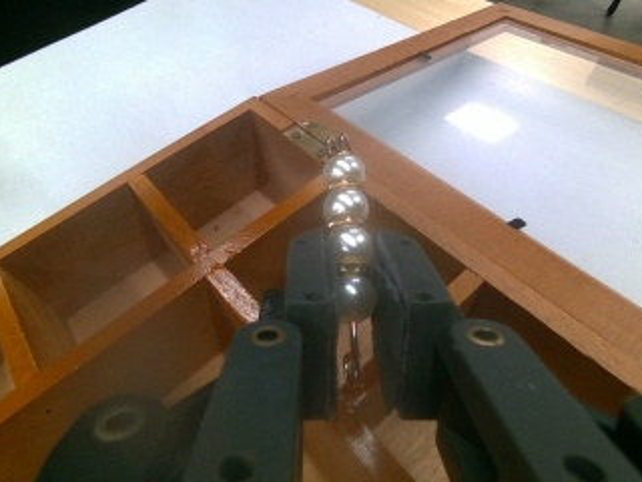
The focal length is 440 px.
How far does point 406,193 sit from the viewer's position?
15.8cm

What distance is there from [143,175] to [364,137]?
0.092 meters

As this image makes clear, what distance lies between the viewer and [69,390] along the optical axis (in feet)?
0.434

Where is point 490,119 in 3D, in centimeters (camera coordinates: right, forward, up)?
(9.4, 24.5, 6.8)

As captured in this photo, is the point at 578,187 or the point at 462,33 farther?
the point at 462,33

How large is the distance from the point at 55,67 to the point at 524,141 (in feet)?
1.141

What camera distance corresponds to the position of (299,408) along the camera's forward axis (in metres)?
0.059

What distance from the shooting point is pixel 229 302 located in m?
0.137

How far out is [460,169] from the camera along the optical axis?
22.6 centimetres

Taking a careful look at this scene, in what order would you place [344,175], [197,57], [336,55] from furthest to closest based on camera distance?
[197,57] → [336,55] → [344,175]

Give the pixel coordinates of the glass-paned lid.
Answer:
[566, 171]

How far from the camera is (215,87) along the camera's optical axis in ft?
0.975

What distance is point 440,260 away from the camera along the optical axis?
0.468 feet

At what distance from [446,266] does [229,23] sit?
0.299 meters

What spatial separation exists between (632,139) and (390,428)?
190 mm

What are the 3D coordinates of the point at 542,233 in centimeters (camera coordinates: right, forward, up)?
(9.9, 19.8, 0.3)

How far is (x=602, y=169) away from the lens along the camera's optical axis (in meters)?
0.214

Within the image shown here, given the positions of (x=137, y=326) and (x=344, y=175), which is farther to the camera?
(x=137, y=326)
